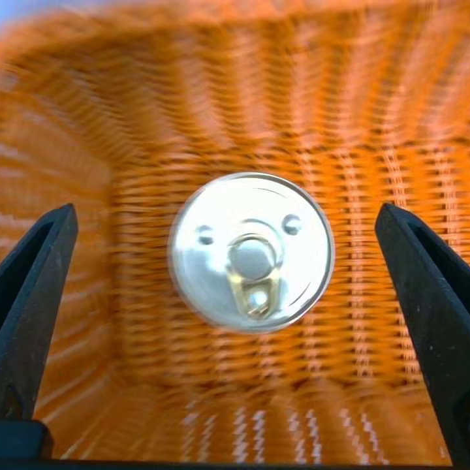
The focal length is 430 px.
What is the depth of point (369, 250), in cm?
21.4
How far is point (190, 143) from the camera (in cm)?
22.4
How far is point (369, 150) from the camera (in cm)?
21.9
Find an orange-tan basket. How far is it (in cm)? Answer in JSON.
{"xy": [415, 103], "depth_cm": 19.5}
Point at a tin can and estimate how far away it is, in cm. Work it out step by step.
Position in the image: (250, 245)
Edges: (169, 252), (333, 252)
Size in the image = 333 − 169 = 164 px
Physical size ≈ 7.3 cm
Depth = focal length × physical size ÷ size in the image = 430 × 7.3 ÷ 164 = 19.1 cm
